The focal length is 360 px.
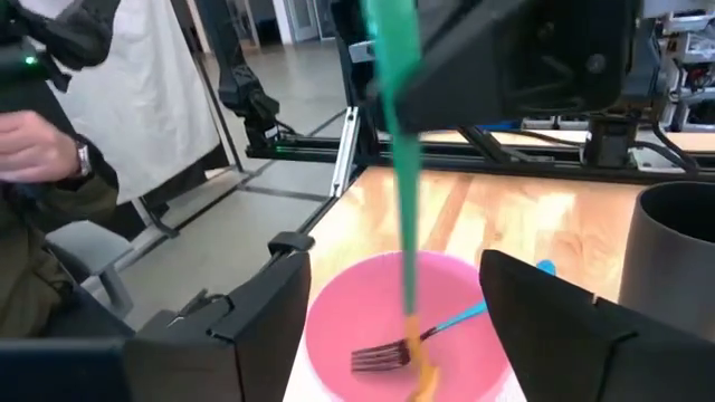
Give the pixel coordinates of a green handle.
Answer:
(404, 191)

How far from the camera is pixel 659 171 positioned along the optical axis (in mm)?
457

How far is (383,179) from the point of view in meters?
0.596

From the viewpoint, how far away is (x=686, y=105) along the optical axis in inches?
64.78

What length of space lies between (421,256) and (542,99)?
0.206 m

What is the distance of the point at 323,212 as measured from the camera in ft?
1.755

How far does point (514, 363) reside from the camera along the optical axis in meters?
0.087

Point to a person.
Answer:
(46, 156)

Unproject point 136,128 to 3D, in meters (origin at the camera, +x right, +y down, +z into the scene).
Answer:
(-1.268, -0.422, 2.052)

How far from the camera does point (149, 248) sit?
2080 millimetres

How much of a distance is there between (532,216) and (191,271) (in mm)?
1776

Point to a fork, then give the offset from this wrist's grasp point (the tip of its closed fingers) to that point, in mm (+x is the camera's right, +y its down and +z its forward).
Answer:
(384, 357), offset (11, 105, 176)

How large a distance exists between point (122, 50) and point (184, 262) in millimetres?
1188

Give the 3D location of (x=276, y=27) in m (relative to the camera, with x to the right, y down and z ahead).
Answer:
(-1.269, -2.726, 5.584)

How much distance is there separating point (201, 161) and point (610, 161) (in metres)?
2.579

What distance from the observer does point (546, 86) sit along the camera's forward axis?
4.67 inches

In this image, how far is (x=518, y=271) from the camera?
3.41 inches

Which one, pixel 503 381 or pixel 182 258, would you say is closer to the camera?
pixel 503 381

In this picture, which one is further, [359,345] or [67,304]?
[67,304]

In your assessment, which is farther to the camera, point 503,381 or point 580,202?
point 580,202
